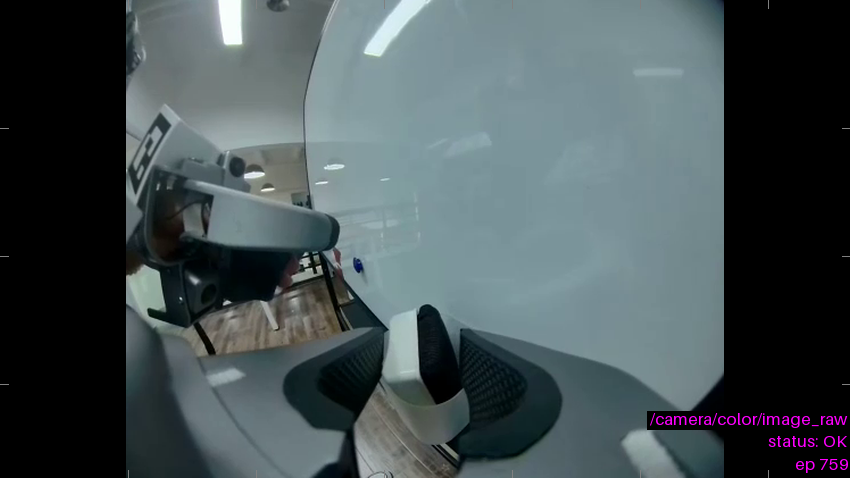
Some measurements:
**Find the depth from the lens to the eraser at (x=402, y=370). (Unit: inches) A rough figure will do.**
3

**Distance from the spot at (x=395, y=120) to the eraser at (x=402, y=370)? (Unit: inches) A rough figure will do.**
8

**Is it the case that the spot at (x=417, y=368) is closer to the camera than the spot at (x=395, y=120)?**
yes

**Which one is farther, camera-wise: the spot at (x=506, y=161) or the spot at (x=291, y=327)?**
spot at (x=291, y=327)

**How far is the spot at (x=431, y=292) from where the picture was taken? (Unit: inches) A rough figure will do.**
6

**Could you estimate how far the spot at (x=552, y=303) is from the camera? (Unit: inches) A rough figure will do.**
3

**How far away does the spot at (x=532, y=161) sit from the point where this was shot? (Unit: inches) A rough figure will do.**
3

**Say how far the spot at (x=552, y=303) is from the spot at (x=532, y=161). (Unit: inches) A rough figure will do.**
3

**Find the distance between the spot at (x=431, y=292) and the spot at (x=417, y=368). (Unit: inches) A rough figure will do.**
3

